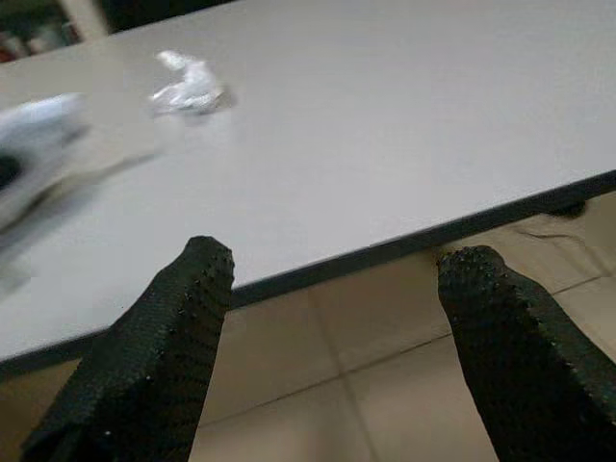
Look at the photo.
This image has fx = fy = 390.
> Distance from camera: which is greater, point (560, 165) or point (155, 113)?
point (155, 113)
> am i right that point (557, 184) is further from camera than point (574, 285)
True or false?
false
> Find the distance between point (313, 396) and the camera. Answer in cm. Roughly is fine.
81 cm
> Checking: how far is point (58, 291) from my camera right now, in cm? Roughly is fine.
20 cm
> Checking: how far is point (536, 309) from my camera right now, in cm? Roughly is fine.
7 cm
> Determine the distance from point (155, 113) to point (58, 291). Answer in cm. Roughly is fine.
21 cm
